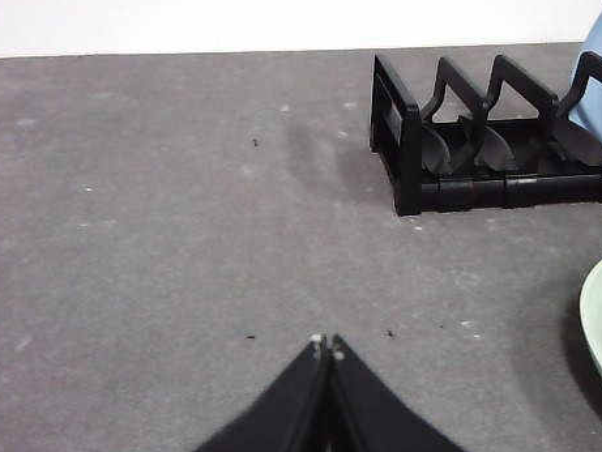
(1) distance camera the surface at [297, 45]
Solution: around 76.1 cm
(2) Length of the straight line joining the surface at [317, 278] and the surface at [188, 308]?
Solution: around 7.6 cm
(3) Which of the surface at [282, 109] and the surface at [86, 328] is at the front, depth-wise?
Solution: the surface at [86, 328]
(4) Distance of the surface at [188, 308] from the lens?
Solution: around 32.8 cm
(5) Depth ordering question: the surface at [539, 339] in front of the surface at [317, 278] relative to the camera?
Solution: yes
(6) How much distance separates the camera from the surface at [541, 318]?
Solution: around 31.4 cm
